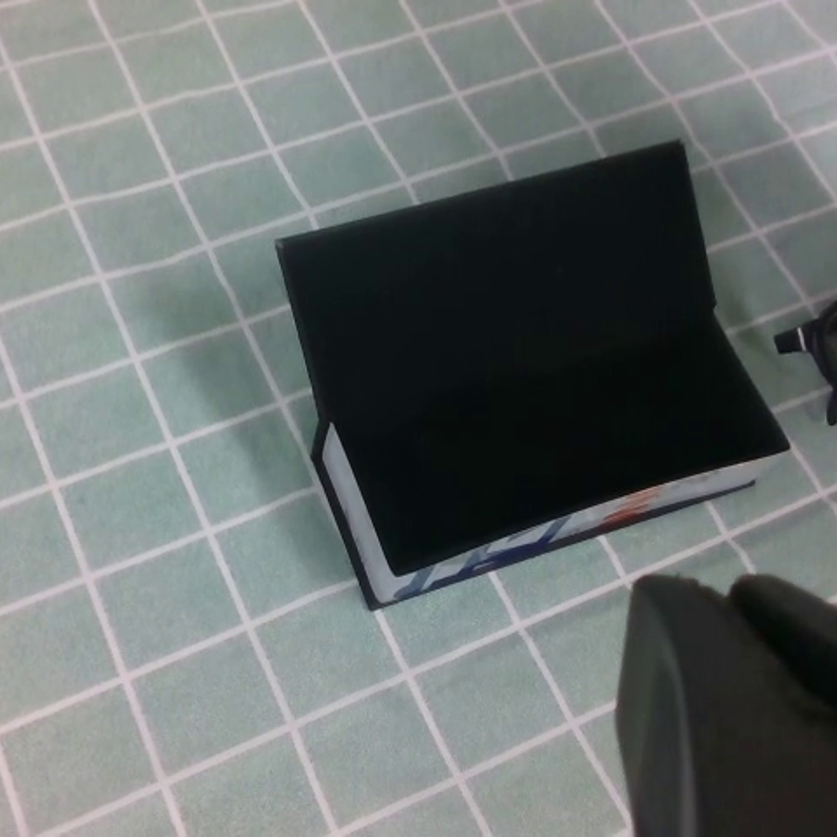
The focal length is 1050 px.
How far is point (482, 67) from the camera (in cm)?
51.7
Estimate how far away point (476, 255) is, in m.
0.390
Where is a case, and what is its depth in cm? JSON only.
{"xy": [530, 382], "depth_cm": 38.7}
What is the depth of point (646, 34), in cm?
53.4
